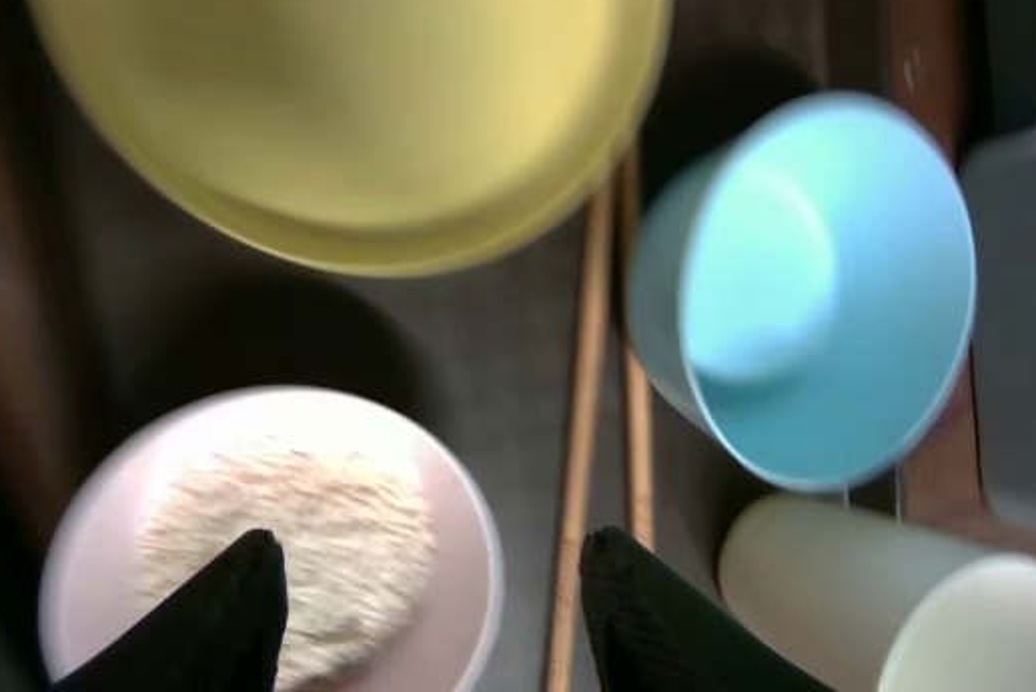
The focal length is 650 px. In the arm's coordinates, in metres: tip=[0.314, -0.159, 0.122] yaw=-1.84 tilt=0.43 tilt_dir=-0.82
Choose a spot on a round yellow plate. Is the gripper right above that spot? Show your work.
Round yellow plate: pixel (379, 117)
Where the gripper would land: (336, 397)
Offset right in the picture: about 0.014 m
Offset up in the picture: about 0.093 m
Picture right, in the arm's axes = (cos(yaw), sin(yaw)) = (cos(-1.84), sin(-1.84)) = (-0.266, -0.964)
Picture up, in the arm's axes = (-sin(yaw), cos(yaw)) = (0.964, -0.266)
Move = offset right * picture right + offset up * picture up = 0.014 * (-0.266, -0.964) + 0.093 * (0.964, -0.266) = (0.086, -0.038) m
Target = tip + move = (0.314, -0.159) + (0.086, -0.038) = (0.400, -0.197) m
Distance to move = sqrt(0.086^2 + (-0.038)^2) = 0.094 m
Lined up (within 0.02 m)? 0.094 >= 0.02, so no
